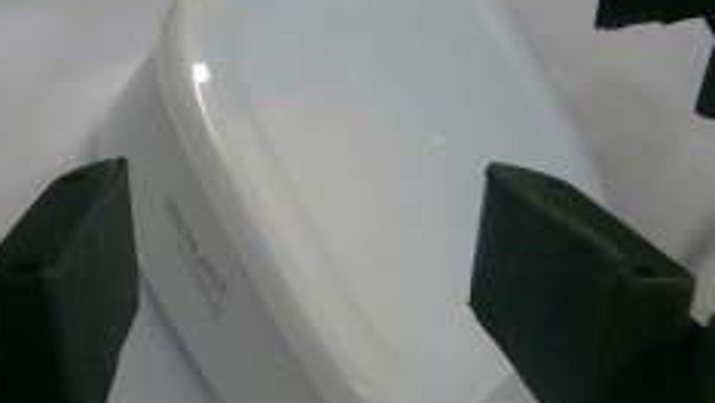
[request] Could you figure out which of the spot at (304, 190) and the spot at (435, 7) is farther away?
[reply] spot at (435, 7)
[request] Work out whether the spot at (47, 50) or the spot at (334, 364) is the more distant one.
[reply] spot at (47, 50)
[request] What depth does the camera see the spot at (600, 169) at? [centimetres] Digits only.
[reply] 35.9
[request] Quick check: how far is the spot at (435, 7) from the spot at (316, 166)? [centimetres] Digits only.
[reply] 7.1
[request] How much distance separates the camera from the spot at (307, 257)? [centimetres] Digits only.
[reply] 13.0
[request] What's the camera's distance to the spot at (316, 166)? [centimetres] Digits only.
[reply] 13.9
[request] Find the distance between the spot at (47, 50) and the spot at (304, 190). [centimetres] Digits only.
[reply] 9.6
